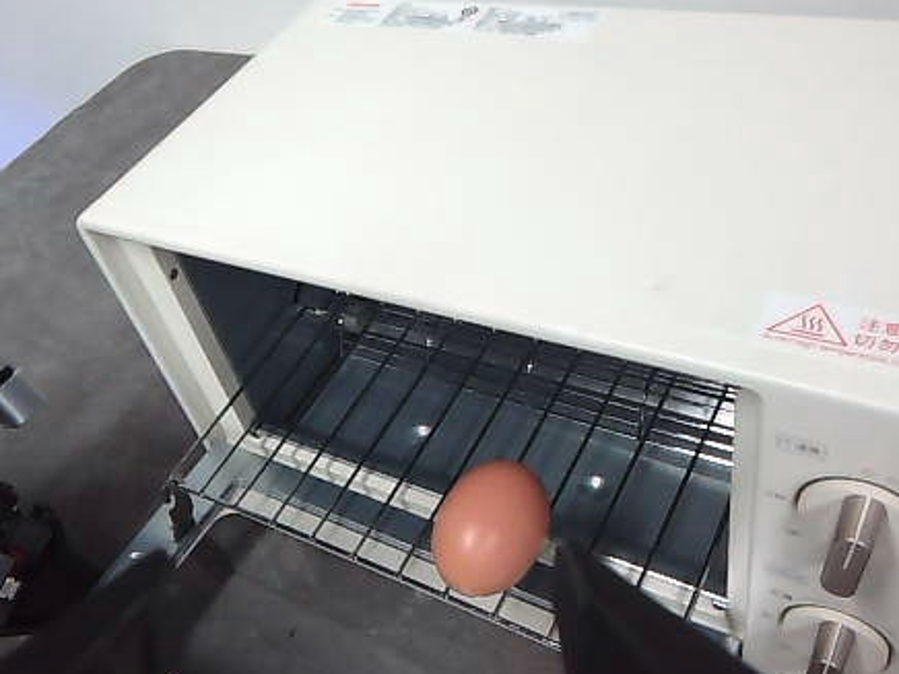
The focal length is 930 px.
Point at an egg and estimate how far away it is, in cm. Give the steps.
Position in the image: (491, 526)
Edges: (458, 590), (521, 465)
Size in pixels = √((521 − 458)² + (590 − 465)²) = 140 px
Physical size ≈ 5.9 cm
Distance = focal length × physical size ÷ size in pixels = 930 × 5.9 ÷ 140 = 39.2 cm
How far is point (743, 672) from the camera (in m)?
0.087
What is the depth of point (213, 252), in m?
0.377
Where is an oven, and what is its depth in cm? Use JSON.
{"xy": [669, 262], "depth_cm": 30.7}
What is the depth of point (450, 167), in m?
0.377
